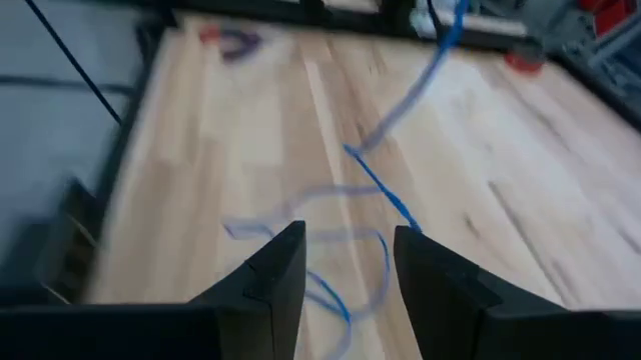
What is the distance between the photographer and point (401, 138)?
0.382m

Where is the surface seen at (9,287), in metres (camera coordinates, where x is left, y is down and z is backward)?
(0.152, 0.051, -0.156)

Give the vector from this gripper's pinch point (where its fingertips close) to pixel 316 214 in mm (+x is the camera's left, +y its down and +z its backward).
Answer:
(15, 10, -176)

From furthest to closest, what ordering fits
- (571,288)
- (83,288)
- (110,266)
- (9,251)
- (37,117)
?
(37,117), (571,288), (110,266), (83,288), (9,251)

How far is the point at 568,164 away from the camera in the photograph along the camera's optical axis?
0.417m

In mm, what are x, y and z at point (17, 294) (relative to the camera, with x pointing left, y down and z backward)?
(150, 56, -159)

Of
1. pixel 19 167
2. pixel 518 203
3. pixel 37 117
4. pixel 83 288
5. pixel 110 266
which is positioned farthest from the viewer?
pixel 37 117

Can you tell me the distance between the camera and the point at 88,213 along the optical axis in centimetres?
22.7

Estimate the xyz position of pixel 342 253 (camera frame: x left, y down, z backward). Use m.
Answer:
(-0.016, 0.059, -0.264)

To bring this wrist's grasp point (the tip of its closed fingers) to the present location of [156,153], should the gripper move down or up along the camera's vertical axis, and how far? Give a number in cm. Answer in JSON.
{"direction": "up", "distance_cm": 4.4}

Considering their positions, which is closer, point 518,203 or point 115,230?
point 115,230

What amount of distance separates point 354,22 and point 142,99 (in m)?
0.355

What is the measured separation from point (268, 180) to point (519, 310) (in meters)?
0.259

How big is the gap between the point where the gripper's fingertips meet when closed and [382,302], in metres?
0.156

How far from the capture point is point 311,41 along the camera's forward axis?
50.1 cm

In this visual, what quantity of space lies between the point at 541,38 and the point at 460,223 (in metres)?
0.600

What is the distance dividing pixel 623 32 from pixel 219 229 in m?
2.208

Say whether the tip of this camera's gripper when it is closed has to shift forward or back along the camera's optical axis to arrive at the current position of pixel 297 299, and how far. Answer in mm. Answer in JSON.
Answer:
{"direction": "back", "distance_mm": 20}

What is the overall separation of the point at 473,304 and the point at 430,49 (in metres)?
0.589

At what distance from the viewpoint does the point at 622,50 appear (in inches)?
64.13

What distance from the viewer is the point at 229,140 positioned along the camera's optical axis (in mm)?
325

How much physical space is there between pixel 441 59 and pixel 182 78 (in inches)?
16.18

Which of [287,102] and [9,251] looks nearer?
[9,251]

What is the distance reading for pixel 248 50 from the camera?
1.460 feet

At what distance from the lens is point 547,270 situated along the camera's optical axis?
294 millimetres

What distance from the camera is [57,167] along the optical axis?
1116 mm

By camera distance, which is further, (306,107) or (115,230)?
(306,107)
